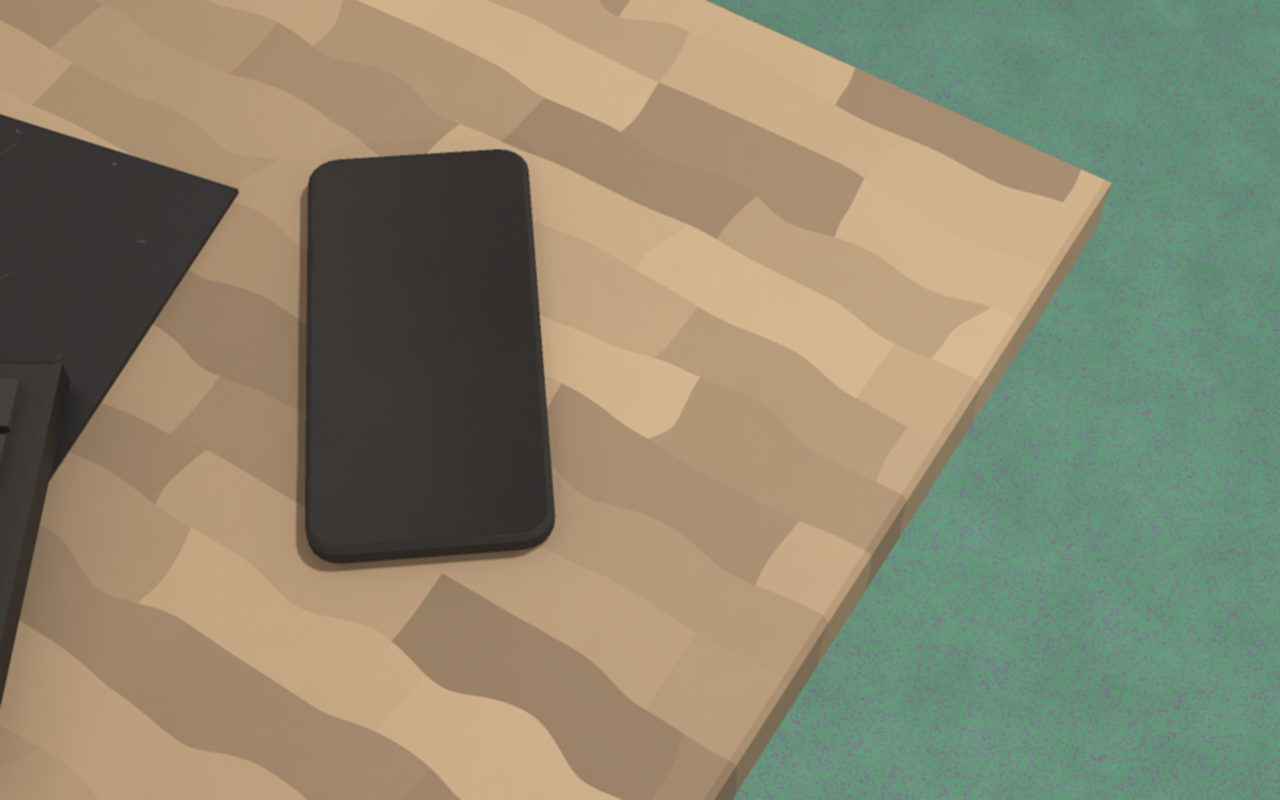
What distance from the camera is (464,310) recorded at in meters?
0.57

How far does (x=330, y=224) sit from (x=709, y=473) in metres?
0.14

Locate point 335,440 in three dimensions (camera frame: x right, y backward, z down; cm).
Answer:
(-8.8, -54.6, 1.2)

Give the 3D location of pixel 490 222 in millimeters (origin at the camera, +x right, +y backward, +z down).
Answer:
(-47, -592, -56)

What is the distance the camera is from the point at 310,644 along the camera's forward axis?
519 millimetres

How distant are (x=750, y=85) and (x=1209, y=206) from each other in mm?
1192

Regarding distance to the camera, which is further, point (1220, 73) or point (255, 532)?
point (1220, 73)

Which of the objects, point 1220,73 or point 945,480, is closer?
point 945,480

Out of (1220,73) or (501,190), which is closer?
(501,190)

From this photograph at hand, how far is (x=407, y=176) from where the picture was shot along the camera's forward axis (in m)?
0.60

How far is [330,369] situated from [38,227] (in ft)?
0.38

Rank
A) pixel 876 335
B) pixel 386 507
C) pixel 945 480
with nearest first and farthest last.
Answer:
pixel 386 507 → pixel 876 335 → pixel 945 480

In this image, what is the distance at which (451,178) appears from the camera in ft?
1.97

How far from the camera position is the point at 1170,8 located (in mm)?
1864

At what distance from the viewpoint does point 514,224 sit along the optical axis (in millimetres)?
591

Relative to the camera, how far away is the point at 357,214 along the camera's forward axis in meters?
0.59

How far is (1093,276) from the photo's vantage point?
1.68 m

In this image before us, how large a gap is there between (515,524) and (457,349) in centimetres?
6.3

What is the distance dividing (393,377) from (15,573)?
0.12 m

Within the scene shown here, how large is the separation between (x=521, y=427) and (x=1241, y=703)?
3.450ft

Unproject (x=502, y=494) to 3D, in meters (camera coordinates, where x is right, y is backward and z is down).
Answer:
(-0.039, -0.536, 0.027)

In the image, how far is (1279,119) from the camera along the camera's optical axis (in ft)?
5.85

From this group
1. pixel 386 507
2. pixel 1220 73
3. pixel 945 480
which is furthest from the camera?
pixel 1220 73
